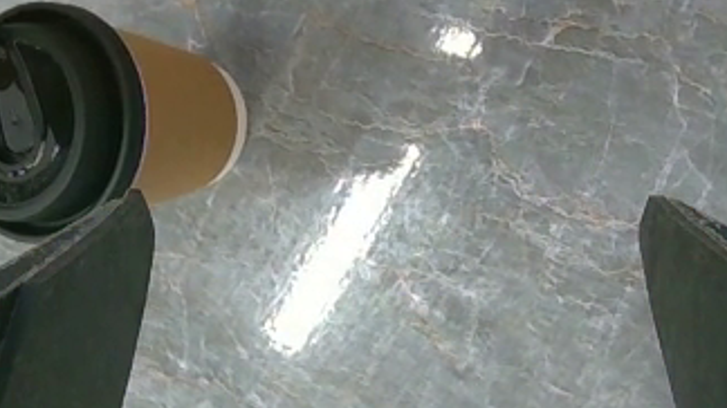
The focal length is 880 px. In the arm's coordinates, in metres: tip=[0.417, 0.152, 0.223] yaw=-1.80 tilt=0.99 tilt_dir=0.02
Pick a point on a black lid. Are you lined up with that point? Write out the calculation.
Black lid: at (23, 178)
Where the gripper would land, going straight down: (588, 194)
Offset right in the picture ≈ -0.180 m
Offset up in the picture ≈ 0.008 m
Picture right, in the arm's axes = (cos(yaw), sin(yaw)) = (cos(-1.80), sin(-1.80)) = (-0.227, -0.974)
Picture up, in the arm's axes = (-sin(yaw), cos(yaw)) = (0.974, -0.227)
Move = offset right * picture right + offset up * picture up = -0.180 * (-0.227, -0.974) + 0.008 * (0.974, -0.227) = (0.049, 0.174) m
Target = tip + move = (0.417, 0.152) + (0.049, 0.174) = (0.466, 0.326) m
Length of the move = sqrt(0.049^2 + 0.174^2) = 0.181 m
Lined up (within 0.02 m)? 0.181 >= 0.02, so no
